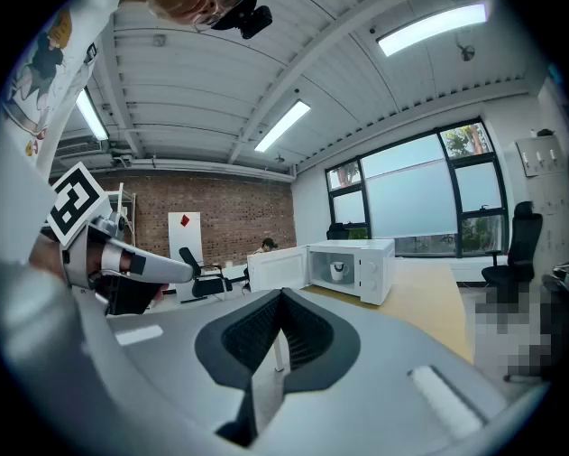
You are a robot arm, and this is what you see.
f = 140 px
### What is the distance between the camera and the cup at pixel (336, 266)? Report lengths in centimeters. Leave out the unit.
69.2

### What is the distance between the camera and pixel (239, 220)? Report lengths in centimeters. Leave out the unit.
293.2

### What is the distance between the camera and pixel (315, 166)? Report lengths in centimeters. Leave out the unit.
307.6

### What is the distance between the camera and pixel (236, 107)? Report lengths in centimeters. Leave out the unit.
144.5

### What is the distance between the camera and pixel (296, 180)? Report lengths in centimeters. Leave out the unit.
358.7

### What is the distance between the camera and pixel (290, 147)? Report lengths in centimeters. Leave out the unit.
258.9

